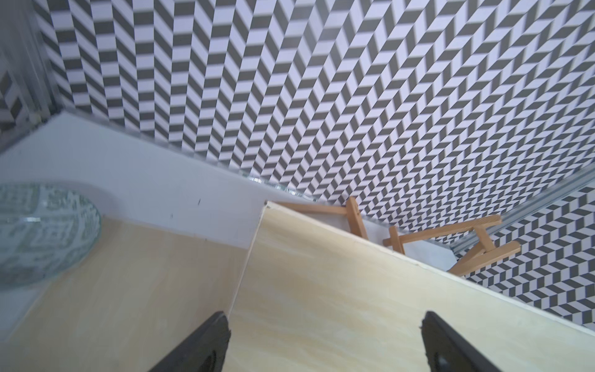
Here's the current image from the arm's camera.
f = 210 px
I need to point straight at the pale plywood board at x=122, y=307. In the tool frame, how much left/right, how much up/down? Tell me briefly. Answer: It's 24.3 centimetres to the left and 15.8 centimetres down.
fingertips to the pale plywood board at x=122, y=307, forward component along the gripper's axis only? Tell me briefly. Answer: Approximately 11.7 centimetres.
